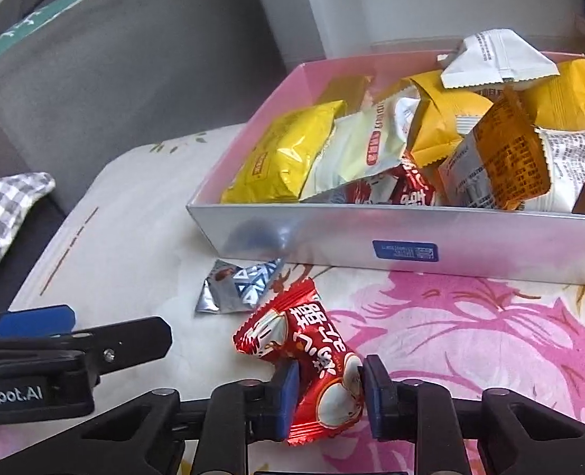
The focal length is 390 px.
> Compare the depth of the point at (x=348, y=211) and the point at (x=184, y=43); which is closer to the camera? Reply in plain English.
Of the point at (x=184, y=43) and the point at (x=348, y=211), the one nearer the lens is the point at (x=348, y=211).
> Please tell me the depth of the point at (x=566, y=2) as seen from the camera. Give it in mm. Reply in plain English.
The camera is separated from the point at (x=566, y=2) by 735 millimetres.
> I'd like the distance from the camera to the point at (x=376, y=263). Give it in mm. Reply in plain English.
From the viewpoint of this photo, the point at (x=376, y=263) is 198 millimetres away.
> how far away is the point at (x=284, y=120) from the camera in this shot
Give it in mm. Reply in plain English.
The distance between the lens and the point at (x=284, y=120) is 238 millimetres.
